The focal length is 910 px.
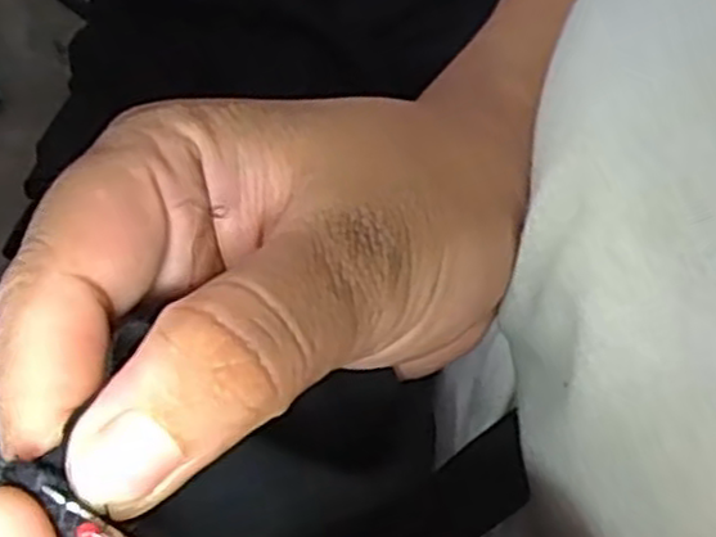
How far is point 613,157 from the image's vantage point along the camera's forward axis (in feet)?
0.542

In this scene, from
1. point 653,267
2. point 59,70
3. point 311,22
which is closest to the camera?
point 653,267

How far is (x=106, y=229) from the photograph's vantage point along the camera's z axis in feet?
0.511

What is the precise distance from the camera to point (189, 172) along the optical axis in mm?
170

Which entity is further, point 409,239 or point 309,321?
point 409,239

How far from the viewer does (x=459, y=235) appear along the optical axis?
0.569 feet

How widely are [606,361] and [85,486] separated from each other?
94 millimetres

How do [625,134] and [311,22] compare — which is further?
[311,22]

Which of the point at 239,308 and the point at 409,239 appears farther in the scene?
the point at 409,239

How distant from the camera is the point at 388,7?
22.38 inches

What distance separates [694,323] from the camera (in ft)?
0.495

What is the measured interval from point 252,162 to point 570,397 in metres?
0.080

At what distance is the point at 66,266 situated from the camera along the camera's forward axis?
0.150 m

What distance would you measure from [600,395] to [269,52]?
1.330 ft

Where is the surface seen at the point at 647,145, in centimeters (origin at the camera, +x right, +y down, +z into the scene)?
(5.1, -2.2, 15.9)

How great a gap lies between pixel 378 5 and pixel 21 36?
3.497ft

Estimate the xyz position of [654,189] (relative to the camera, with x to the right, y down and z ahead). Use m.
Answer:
(0.052, -0.014, 0.158)

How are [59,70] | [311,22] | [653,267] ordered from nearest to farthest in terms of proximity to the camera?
[653,267]
[311,22]
[59,70]

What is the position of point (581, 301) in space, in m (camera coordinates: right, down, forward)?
(0.043, 0.006, 0.173)

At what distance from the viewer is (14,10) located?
4.998 feet

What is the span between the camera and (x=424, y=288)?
167mm

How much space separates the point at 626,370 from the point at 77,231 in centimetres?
9.9

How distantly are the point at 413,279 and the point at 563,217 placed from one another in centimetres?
3.4
